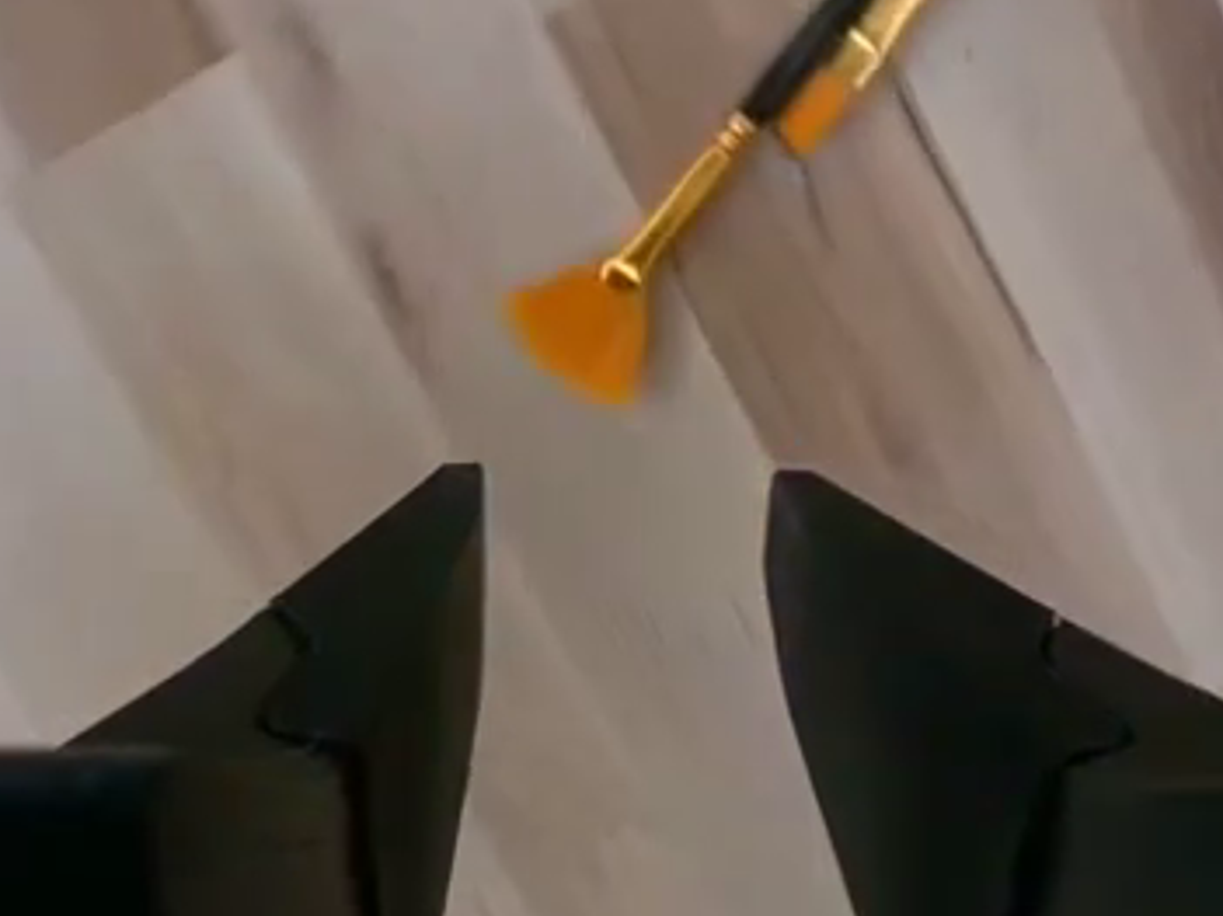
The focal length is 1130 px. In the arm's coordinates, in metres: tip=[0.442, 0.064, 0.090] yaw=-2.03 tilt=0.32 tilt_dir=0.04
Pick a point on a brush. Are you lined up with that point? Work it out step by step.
Brush: pixel (580, 315)
Spot straight below the gripper: (672, 436)
Gap right in the picture ~ -0.014 m
Gap up in the picture ~ 0.019 m
Picture right, in the arm's axes = (cos(yaw), sin(yaw)) = (cos(-2.03), sin(-2.03)) = (-0.443, -0.896)
Picture up, in the arm's axes = (-sin(yaw), cos(yaw)) = (0.896, -0.443)
Move = gap right * picture right + gap up * picture up = -0.014 * (-0.443, -0.896) + 0.019 * (0.896, -0.443) = (0.023, 0.004) m
Target = tip + move = (0.442, 0.064) + (0.023, 0.004) = (0.465, 0.068) m
Length of the move = sqrt(0.023**2 + 0.004**2) = 0.023 m
Lined up (within 0.02 m)? 0.023 >= 0.02, so no
